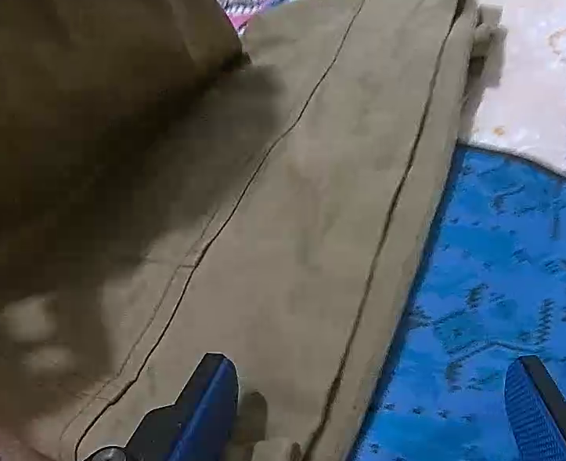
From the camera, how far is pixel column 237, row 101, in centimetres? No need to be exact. 22
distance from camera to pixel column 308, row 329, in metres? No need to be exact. 0.14
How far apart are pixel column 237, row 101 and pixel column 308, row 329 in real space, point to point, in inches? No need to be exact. 5
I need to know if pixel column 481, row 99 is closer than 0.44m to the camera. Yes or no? Yes.
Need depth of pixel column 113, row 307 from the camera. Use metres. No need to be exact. 0.16
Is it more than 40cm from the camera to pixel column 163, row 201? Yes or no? No.
